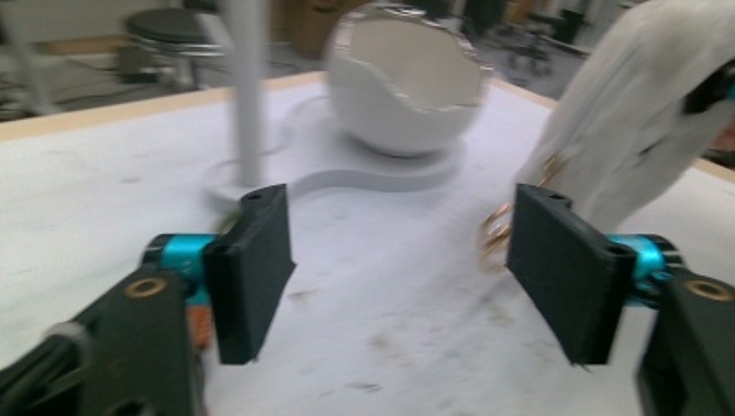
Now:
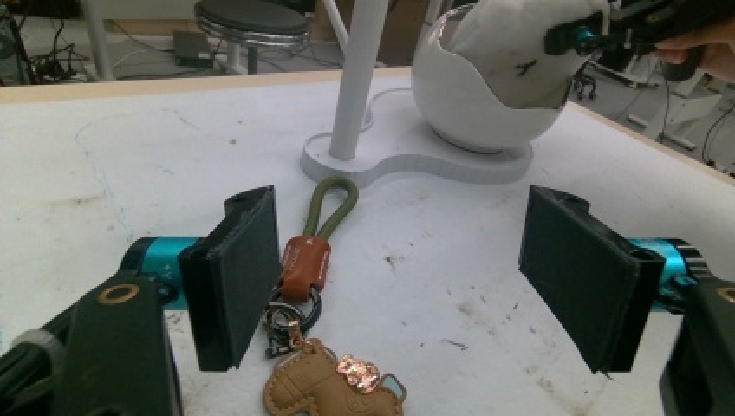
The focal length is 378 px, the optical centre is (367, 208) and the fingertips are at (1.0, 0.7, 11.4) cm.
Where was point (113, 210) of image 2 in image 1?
out of view
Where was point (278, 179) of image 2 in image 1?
[179, 218]
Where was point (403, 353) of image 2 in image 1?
[306, 406]
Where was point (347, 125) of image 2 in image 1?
[247, 151]
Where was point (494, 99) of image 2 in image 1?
[404, 103]
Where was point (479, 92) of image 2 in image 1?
[389, 97]
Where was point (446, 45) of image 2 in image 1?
[354, 49]
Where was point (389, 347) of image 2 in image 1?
[290, 402]
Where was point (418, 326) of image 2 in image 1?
[324, 371]
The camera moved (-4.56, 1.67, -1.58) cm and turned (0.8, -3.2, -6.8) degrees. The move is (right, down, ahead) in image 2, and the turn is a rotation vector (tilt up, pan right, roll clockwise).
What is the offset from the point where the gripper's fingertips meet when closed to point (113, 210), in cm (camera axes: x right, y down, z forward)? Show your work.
Same point in image 1: out of view, so can't triangulate
Depth by eye ~ 20.9 cm
Right of the camera ~ -14.2 cm
Down from the camera ~ 0.1 cm
Offset = (right, down, depth) - fingertips = (-14.2, 0.1, 20.9) - (1.0, 0.7, 11.4) = (-15.2, -0.6, 9.5) cm
Is that point where the fingertips would close? no
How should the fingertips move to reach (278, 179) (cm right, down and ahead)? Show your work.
Same point in image 1: (179, 218)
Lens distortion: small
With the camera's turn undone = (179, 218) rotated by (-0.8, 3.2, 6.8) degrees = (204, 202)
Disparity in x = 204 - 278 = -74 px
Pixels from centre = 204 - 367 = -163 px
Depth = (focal length * move right - pixels from centre * move ahead) / disparity = (378 * (-4.56) - (-163) * (-1.58)) / (-74) = (-1723.68 - 257.54) / (-74) = -1981.22 / (-74) = 26.8 cm
Right of the camera = (x - centre x) * depth / focal length = (278 - 367) * 26.8 / 378 = -6.3 cm
Down from the camera = (y - centre y) * depth / focal length = (179 - 208) * 26.8 / 378 = -2.1 cm
Offset = (right, down, depth) - fingertips = (-6.3, -2.1, 26.8) - (1.0, 0.7, 11.4) = (-7.3, -2.8, 15.4) cm
Is that point where the fingertips would close? no
